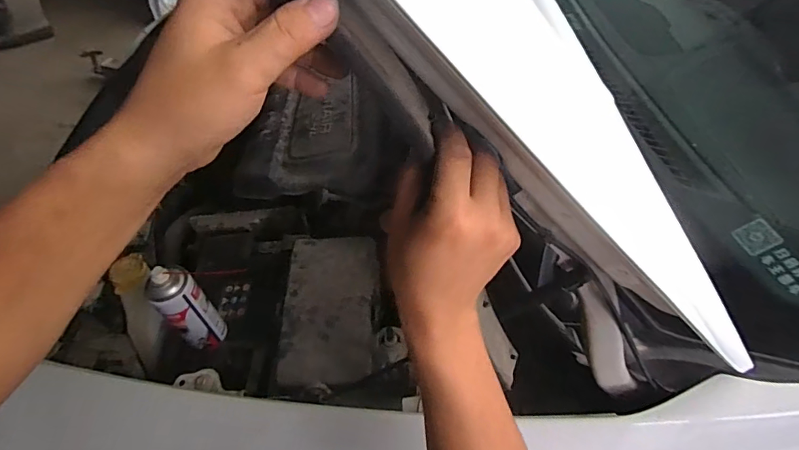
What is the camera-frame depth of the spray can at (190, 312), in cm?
71.4
